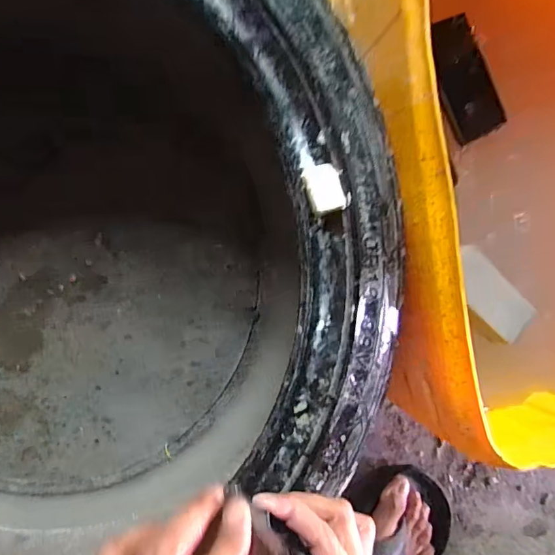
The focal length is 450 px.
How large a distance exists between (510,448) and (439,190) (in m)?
0.20

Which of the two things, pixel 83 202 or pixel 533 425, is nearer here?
pixel 533 425

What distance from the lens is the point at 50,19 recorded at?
41.7 centimetres

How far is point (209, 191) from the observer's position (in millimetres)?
480

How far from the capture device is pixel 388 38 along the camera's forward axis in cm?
31.7

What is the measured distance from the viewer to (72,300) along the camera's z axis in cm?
47.0

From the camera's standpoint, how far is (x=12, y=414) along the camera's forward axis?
462 millimetres

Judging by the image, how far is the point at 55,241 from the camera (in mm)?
464

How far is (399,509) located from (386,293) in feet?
1.09

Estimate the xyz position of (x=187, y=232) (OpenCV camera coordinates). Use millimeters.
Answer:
(-100, -47, 487)

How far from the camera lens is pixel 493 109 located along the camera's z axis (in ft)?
1.30

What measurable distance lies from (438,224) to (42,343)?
40.9 cm

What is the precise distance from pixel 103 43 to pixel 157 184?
0.443 feet

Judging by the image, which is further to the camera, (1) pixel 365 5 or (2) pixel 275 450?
(1) pixel 365 5

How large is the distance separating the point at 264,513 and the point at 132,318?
297mm

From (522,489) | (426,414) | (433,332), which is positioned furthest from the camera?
(522,489)

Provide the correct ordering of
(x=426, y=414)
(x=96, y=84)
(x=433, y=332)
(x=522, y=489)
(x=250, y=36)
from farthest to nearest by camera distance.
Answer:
1. (x=522, y=489)
2. (x=96, y=84)
3. (x=426, y=414)
4. (x=433, y=332)
5. (x=250, y=36)

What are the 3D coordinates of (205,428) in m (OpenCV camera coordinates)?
(-0.081, 0.168, 0.475)

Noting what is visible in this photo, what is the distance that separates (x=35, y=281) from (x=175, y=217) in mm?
170

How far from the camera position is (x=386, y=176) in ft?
0.97

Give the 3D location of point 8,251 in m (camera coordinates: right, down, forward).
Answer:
(-0.293, -0.028, 0.457)

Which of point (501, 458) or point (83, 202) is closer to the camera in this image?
point (501, 458)

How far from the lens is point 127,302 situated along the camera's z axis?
48.5 cm
